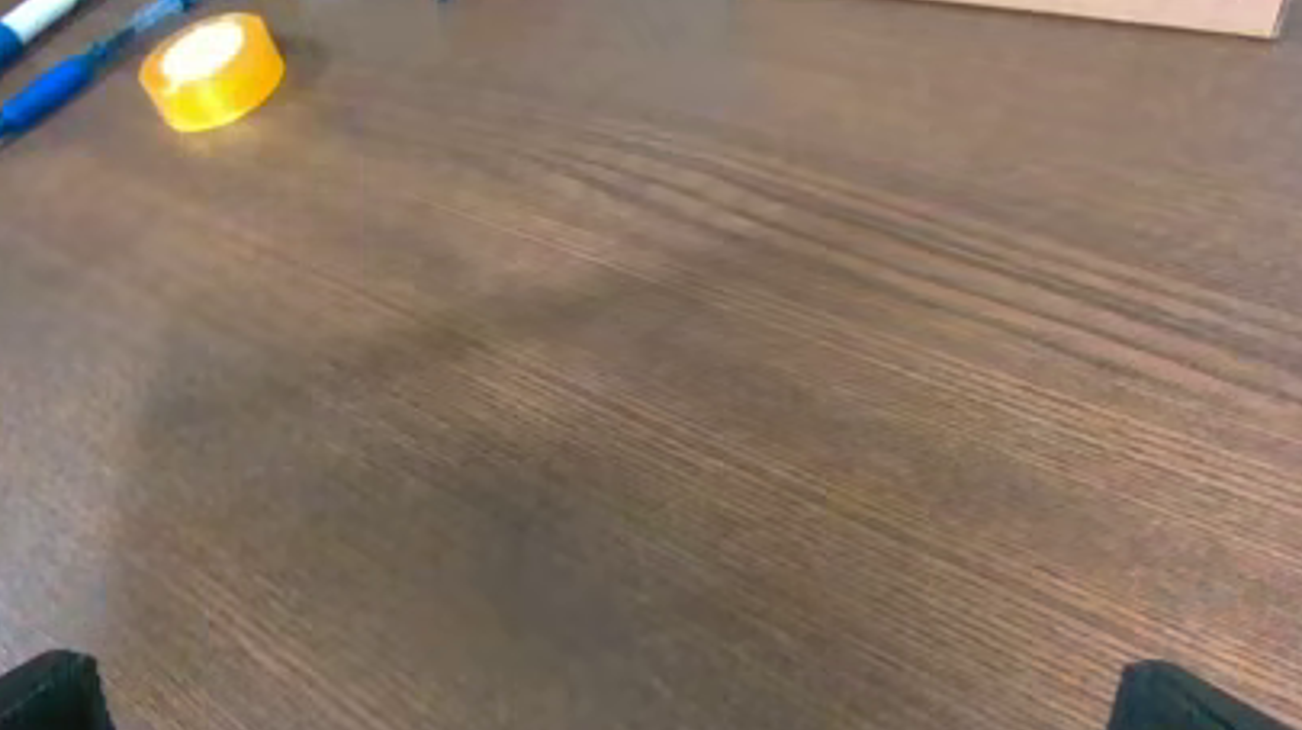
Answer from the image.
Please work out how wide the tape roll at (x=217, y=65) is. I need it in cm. I'd say 5.3 cm.
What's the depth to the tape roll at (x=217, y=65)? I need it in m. I'd say 0.417 m.
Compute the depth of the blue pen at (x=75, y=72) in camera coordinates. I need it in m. The depth is 0.468 m.
